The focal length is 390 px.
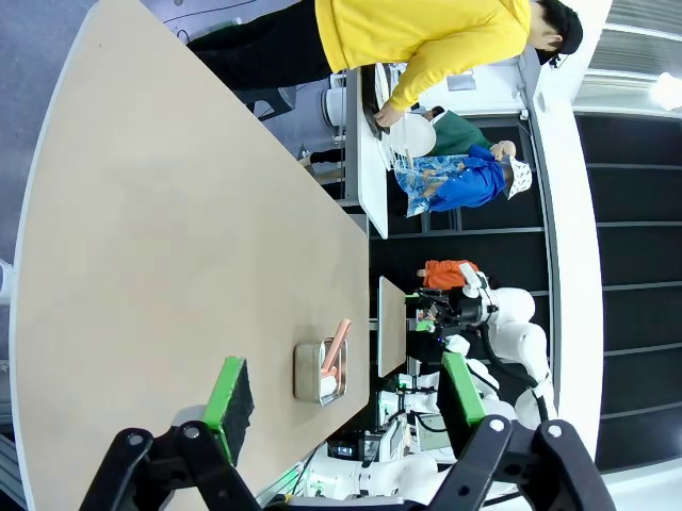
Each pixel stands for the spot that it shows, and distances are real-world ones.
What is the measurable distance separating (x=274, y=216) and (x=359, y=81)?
40.81 inches

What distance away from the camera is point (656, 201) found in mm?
2818

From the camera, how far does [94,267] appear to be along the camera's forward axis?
0.28 meters

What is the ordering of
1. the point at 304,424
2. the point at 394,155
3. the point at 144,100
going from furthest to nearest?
the point at 394,155 → the point at 304,424 → the point at 144,100

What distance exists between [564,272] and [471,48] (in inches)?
103.39

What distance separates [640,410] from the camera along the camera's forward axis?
102.49 inches

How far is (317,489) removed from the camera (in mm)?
1038

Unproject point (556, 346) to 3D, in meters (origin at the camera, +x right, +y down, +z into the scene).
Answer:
(1.925, 0.757, 3.016)

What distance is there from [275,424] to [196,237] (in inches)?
13.71

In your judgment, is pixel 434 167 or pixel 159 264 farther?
pixel 434 167

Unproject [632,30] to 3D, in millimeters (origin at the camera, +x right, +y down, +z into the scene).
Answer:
(2642, -2087, 2296)

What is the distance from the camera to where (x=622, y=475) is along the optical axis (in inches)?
98.54

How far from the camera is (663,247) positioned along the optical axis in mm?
2748

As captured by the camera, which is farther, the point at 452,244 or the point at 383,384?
the point at 452,244

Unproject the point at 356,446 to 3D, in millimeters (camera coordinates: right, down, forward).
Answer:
(98, 1091, 2105)

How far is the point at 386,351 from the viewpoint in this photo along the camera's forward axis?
91.75 inches

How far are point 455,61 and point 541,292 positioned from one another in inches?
109.11

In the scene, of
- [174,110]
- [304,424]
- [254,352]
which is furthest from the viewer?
[304,424]

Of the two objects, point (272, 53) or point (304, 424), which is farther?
point (272, 53)

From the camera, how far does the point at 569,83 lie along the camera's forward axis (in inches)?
115.04

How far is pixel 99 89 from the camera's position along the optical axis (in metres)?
0.28

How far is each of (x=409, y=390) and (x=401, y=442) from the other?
1.397 feet

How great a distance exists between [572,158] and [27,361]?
3.94 metres
